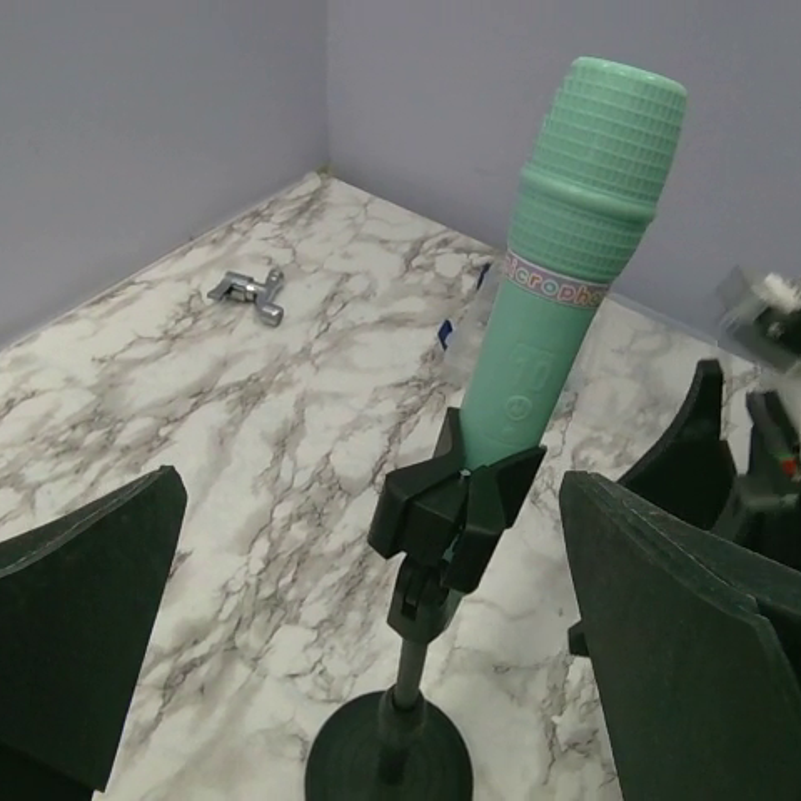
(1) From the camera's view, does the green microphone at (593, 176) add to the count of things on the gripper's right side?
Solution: Yes.
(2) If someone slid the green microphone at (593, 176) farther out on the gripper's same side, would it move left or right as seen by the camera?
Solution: Right.
